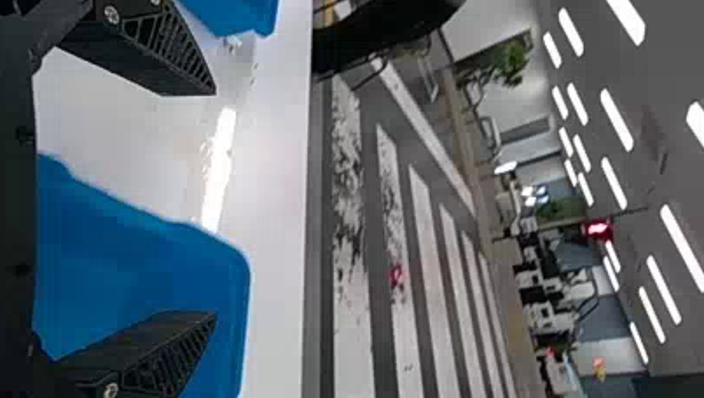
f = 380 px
Input: Which has the larger depth value, the spot at (687,37) or the spot at (682,388)?
Output: The spot at (687,37) is the farther one.
Input: How much greater is the camera distance to the spot at (570,343) than to the spot at (404,269)?
Output: Estimated 3.93 metres.
Input: How far away from the viewer does the spot at (317,358) sit?
Output: I'd estimate 1.71 metres.
Input: please estimate depth for the spot at (451,53)
Output: The depth is 7.04 metres.
Input: Can you tell how far the spot at (41,269) is from the camera?
Output: Somewhere near 0.26 metres.
